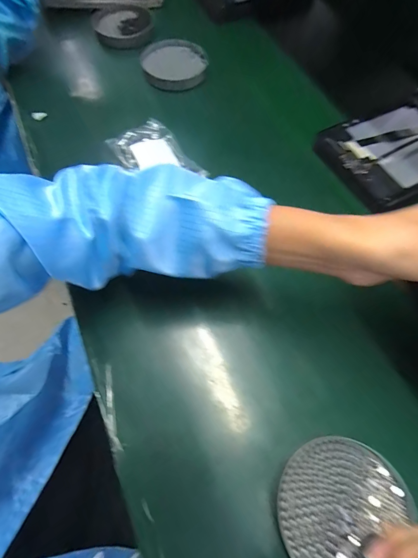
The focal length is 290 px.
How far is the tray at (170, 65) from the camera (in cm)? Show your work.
Edges: (140, 64), (208, 64)
True size ≈ 12.4 cm
Size in the image = 208 − 140 = 68 px
Depth = focal length × true size / size in the image = 290 × 12.4 / 68 = 52.9 cm
